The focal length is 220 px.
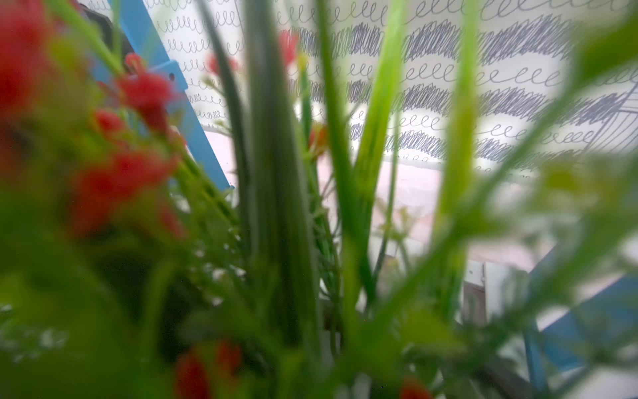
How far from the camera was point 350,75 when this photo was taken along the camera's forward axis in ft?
0.907

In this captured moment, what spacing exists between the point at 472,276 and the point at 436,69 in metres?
0.195

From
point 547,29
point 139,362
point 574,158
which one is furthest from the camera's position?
point 574,158

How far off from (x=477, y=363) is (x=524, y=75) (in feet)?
0.857

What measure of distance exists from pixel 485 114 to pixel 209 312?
0.305 meters

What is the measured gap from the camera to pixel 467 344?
7.7 centimetres

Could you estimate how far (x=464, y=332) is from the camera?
0.138 m

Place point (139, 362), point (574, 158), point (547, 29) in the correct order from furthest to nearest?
point (574, 158)
point (547, 29)
point (139, 362)

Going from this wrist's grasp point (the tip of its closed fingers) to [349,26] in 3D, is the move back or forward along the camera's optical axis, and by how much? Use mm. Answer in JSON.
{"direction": "forward", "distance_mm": 150}

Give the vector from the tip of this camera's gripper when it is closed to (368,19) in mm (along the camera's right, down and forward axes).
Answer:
(54, -223, 139)

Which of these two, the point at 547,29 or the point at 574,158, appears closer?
the point at 547,29

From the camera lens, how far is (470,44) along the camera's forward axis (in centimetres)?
20.8

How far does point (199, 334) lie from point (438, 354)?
0.077 meters

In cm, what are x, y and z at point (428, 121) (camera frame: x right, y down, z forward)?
(13.8, -8.5, 27.4)

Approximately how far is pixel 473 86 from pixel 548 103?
0.069m

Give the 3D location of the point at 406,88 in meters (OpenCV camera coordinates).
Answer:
(0.106, -0.116, 0.260)

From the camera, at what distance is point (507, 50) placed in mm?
207

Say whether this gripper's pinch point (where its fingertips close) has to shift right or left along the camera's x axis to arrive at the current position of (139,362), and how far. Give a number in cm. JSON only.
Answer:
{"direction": "left", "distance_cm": 4.4}

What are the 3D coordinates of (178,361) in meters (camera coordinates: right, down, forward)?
(-0.037, 0.041, 0.059)

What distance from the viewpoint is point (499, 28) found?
20.0 cm

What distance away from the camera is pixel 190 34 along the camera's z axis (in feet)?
1.093

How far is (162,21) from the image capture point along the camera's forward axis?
1.103ft

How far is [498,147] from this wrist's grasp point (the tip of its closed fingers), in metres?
0.290

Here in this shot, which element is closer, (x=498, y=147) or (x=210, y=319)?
(x=210, y=319)

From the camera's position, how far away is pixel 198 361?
60 millimetres

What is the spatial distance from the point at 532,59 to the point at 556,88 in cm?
3.6

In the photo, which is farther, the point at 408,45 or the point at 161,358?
the point at 408,45
